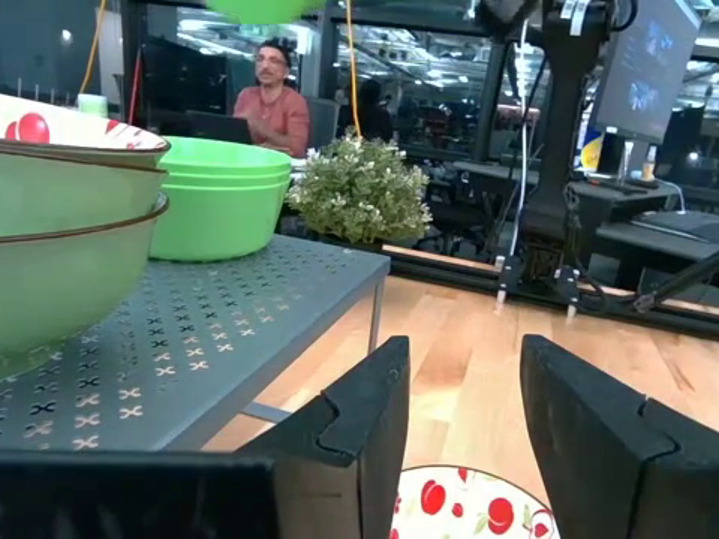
How far forward until the jaws are level with the bright green bowl seen at (217, 226)? Round it.
Answer:
Approx. 18 cm
Where does the bright green bowl seen at (217, 226) sit, left or right, with respect to the gripper?
Answer:
Left
